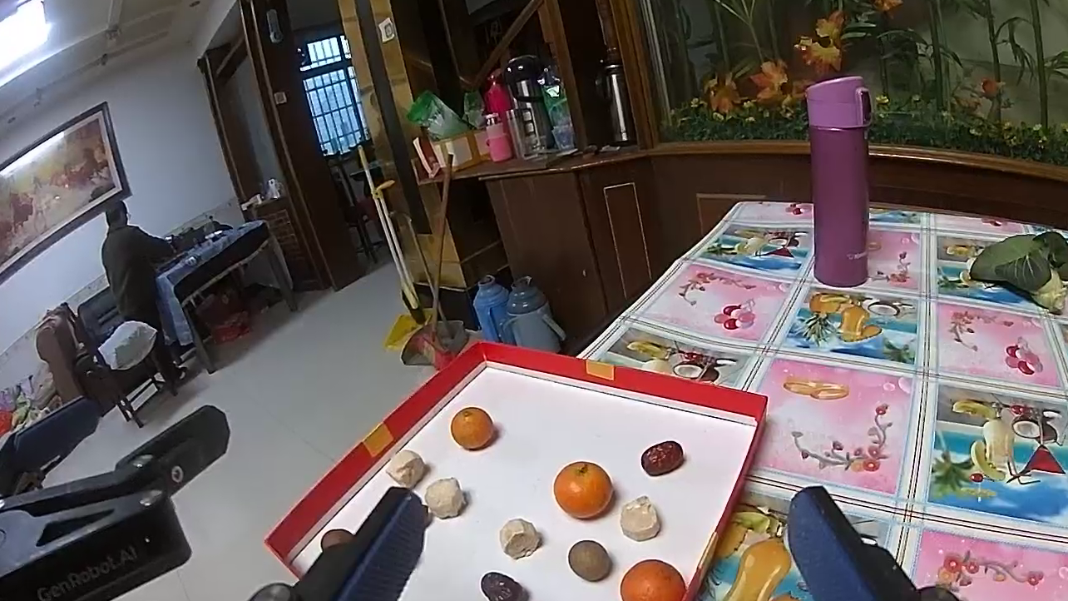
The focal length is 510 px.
1. Taking x as the pixel column, increasing rightward, which object would argmax over x return: the brown round fruit located at (473,427) or the purple flask located at (838,104)?
the purple flask
2. Which of the purple flask located at (838,104) or the orange fruit located at (584,491) leaves more empty space between itself and the top of the image?
the orange fruit
3. Would a right-to-left scan of this photo reach the purple flask located at (838,104) before the orange fruit located at (584,491)?
yes
